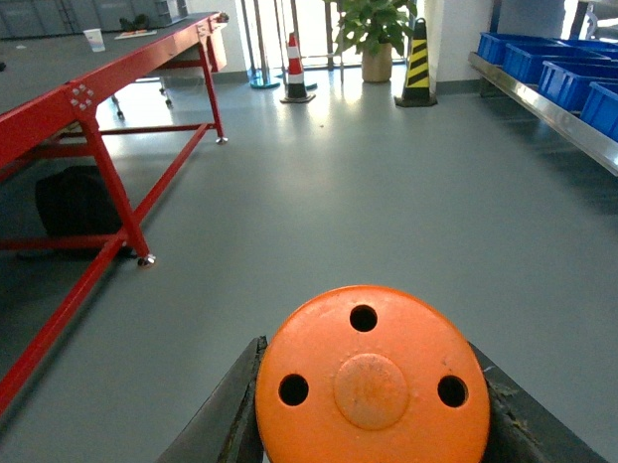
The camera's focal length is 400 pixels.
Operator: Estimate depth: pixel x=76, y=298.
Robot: around 5 feet
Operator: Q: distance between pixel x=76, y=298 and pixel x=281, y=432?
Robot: around 5 feet
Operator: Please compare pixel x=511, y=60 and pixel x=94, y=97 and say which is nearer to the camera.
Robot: pixel x=94, y=97
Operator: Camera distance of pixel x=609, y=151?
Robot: around 5 feet
